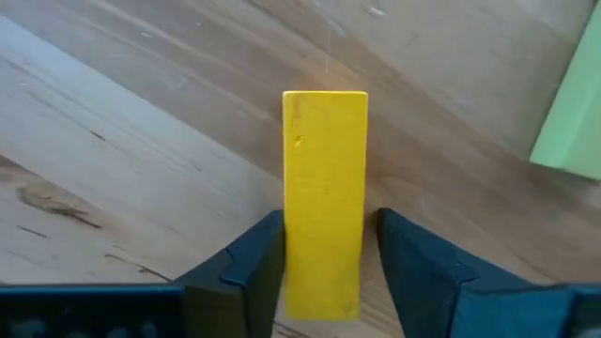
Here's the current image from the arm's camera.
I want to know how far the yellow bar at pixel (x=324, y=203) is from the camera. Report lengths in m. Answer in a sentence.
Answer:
Relative to the camera, the yellow bar at pixel (x=324, y=203) sits at a depth of 0.092 m.
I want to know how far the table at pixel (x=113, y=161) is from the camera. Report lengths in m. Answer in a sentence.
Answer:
Relative to the camera, the table at pixel (x=113, y=161) sits at a depth of 0.107 m.
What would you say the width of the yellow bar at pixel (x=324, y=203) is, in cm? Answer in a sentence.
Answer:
The yellow bar at pixel (x=324, y=203) has a width of 2.4 cm.
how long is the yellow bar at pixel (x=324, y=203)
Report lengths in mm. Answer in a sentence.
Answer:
Along its longest axis, the yellow bar at pixel (x=324, y=203) measures 73 mm.
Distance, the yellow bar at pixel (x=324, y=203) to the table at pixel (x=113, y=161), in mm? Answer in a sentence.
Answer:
The straight-line distance between the yellow bar at pixel (x=324, y=203) and the table at pixel (x=113, y=161) is 77 mm.
